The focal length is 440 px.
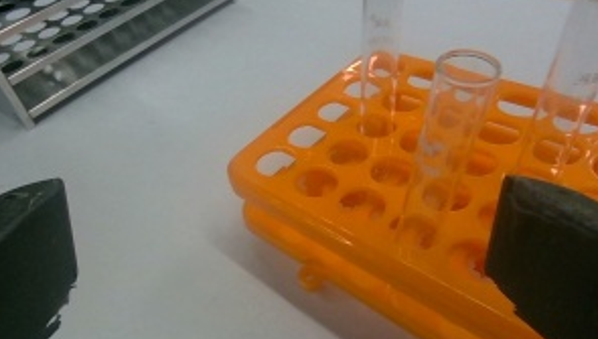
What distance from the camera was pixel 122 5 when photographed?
14.43 inches

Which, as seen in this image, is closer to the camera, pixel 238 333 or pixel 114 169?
pixel 238 333

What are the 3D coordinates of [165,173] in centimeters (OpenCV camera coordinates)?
(-8.5, 0.3, 27.3)

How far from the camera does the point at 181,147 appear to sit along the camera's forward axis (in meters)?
0.292

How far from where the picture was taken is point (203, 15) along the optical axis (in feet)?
1.441

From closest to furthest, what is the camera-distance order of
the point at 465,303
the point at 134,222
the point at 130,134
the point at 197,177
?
the point at 465,303 < the point at 134,222 < the point at 197,177 < the point at 130,134

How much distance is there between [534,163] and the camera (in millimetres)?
179

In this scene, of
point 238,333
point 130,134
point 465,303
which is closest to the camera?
point 465,303

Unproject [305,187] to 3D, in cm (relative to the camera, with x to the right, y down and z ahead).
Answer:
(0.2, 0.8, 19.0)

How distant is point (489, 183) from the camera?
17.6 cm

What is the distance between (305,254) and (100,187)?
0.504 feet

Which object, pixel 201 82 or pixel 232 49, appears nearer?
pixel 201 82

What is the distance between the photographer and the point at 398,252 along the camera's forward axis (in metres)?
0.156

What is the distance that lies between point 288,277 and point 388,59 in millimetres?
107

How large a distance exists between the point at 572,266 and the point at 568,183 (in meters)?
0.111

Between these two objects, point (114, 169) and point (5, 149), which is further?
point (5, 149)

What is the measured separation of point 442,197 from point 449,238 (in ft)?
0.077

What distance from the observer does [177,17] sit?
0.408 metres

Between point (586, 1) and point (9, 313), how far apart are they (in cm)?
16.1

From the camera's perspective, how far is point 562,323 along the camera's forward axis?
0.255ft

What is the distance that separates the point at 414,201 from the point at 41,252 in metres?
0.113

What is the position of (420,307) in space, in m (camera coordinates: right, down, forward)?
(0.044, 0.050, 0.163)

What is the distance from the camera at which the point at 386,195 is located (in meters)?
0.175
